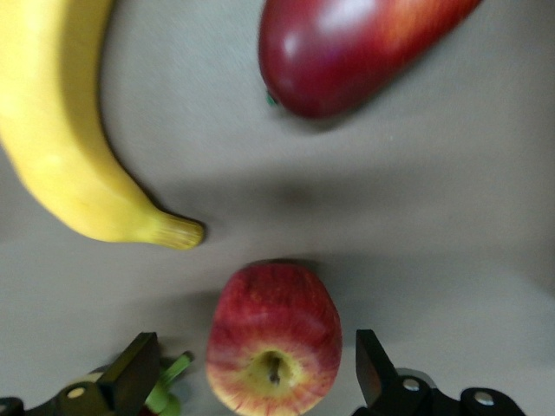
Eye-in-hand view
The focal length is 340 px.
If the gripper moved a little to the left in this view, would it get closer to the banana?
yes

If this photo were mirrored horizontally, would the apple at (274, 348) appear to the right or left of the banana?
left

